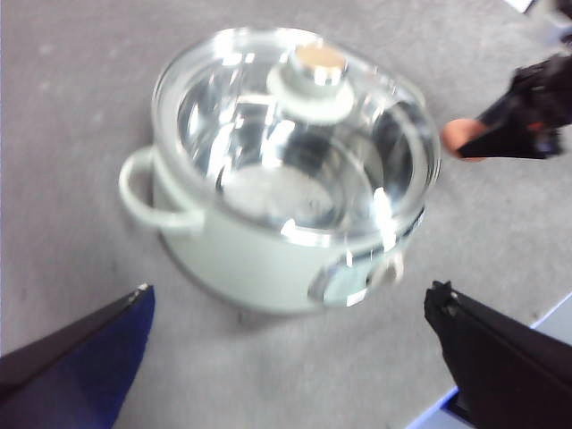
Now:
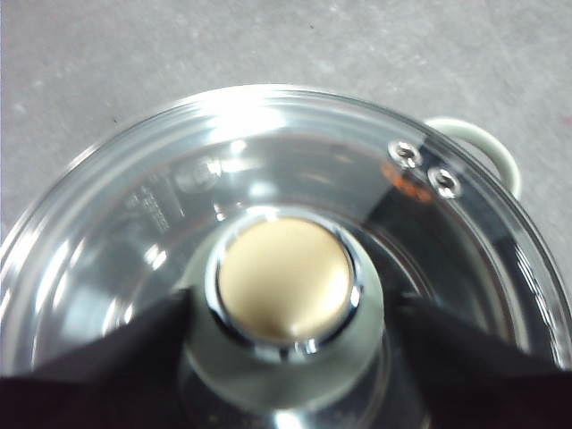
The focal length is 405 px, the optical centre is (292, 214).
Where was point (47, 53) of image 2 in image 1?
[125, 22]
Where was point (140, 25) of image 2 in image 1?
[192, 20]
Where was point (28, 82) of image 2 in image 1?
[110, 36]
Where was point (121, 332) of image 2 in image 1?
on the gripper
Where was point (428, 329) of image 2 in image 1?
on the gripper
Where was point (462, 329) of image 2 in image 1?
on the gripper
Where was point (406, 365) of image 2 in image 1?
on the gripper
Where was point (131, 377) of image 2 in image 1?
on the gripper
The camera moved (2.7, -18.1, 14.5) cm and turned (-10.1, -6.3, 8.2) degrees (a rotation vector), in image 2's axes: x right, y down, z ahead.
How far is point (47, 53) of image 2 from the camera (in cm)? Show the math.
Same point in image 1: (125, 22)
Lens distortion: small
Corrected for the turn = (125, 22) rotated by (10.1, 6.3, -8.2) degrees = (129, -38)
Disparity in y = -38 - 53 = -91 px
Pixels from centre = -38 - 214 = -252 px
Depth = (focal length * move down - pixels from centre * move ahead) / disparity = (405 * (-18.1) - (-252) * 14.5) / (-91) = (-7330.5 - (-3654)) / (-91) = -3676.5 / (-91) = 40.4 cm
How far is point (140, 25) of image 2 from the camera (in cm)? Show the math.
Same point in image 1: (192, 20)
Lens distortion: small
Corrected for the turn = (192, 20) rotated by (10.1, 6.3, -8.2) degrees = (196, -55)
Disparity in y = -55 - 25 = -80 px
Pixels from centre = -55 - 214 = -269 px
Depth = (focal length * move down - pixels from centre * move ahead) / disparity = (405 * (-18.1) - (-269) * 14.5) / (-80) = (-7330.5 - (-3900.5)) / (-80) = -3430 / (-80) = 42.9 cm
